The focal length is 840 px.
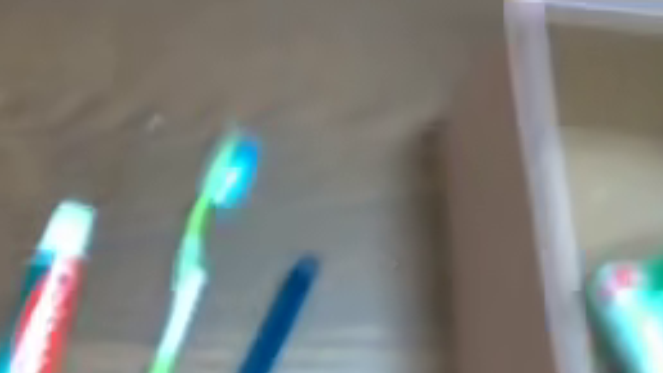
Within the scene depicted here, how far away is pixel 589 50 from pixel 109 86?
21.7cm

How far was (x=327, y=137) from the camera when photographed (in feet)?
1.309

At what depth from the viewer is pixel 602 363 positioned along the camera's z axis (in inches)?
14.67

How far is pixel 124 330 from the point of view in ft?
1.110

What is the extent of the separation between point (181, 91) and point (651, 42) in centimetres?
20.9

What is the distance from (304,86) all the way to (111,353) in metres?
0.159

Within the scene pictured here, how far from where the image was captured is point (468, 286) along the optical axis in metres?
0.351

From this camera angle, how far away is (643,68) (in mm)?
381

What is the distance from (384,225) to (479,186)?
52mm

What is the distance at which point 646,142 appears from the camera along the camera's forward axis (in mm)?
431

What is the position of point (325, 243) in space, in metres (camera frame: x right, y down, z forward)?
(-0.004, 0.025, 0.374)

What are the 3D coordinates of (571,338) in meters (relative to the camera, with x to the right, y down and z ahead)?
(0.073, 0.047, 0.264)

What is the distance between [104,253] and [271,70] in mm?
124

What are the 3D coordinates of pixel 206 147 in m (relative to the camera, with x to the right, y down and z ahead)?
(-0.059, -0.018, 0.384)

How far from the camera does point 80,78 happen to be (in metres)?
0.388

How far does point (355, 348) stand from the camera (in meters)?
0.355

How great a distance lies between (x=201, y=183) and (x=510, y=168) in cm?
13.8

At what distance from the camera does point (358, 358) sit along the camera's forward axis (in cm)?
35.3
